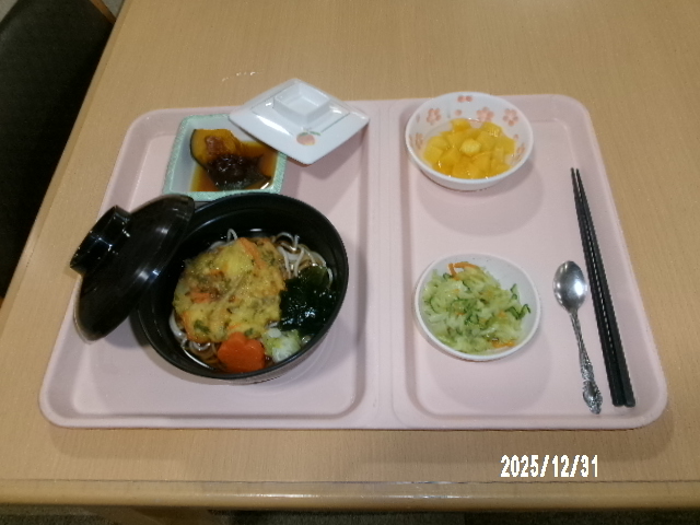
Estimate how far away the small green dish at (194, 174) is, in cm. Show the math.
Endpoints: (168, 158), (286, 158)
Physical size ≈ 11.1 cm
Size in pixels = 286 - 168 = 118 px
Focal length ≈ 570 px
Depth = focal length × physical size / size in pixels = 570 × 11.1 / 118 = 53.6 cm
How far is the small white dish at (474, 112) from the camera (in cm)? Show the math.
Endpoints: (404, 139), (533, 139)
Physical size ≈ 12.0 cm
Size in pixels = 533 - 404 = 129 px
Depth = focal length × physical size / size in pixels = 570 × 12.0 / 129 = 53.0 cm
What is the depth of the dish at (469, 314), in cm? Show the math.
Endpoints: (413, 307), (540, 307)
Physical size ≈ 9.9 cm
Size in pixels = 540 - 413 = 127 px
Depth = focal length × physical size / size in pixels = 570 × 9.9 / 127 = 44.4 cm
